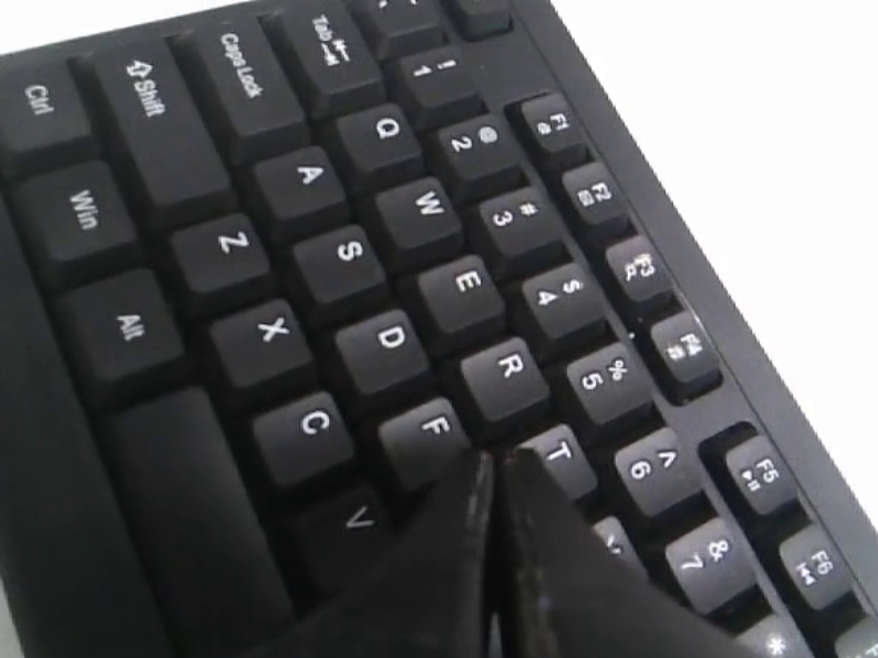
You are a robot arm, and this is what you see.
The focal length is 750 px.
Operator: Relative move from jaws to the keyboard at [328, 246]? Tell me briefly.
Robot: Should be 31 millimeters left, 39 millimeters up and 39 millimeters forward.
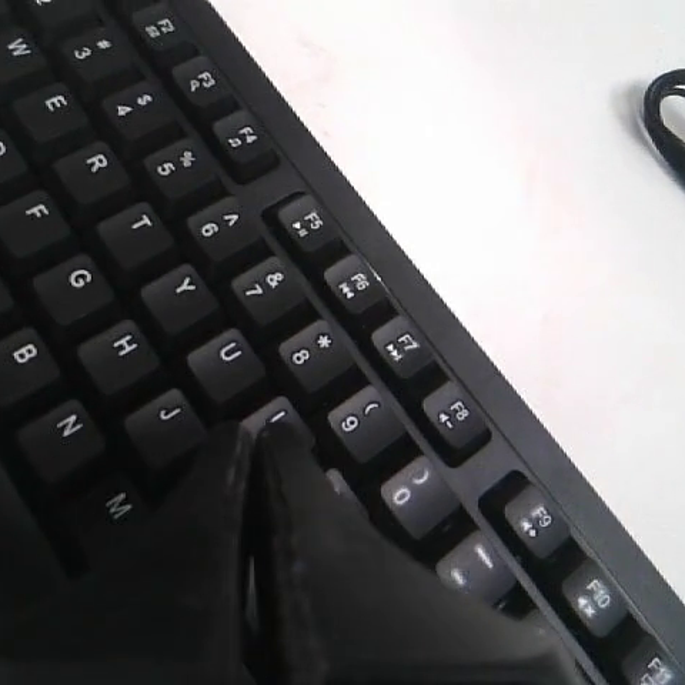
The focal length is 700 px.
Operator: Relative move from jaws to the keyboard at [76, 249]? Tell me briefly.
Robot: Should be 39 millimeters left, 31 millimeters up and 57 millimeters forward.
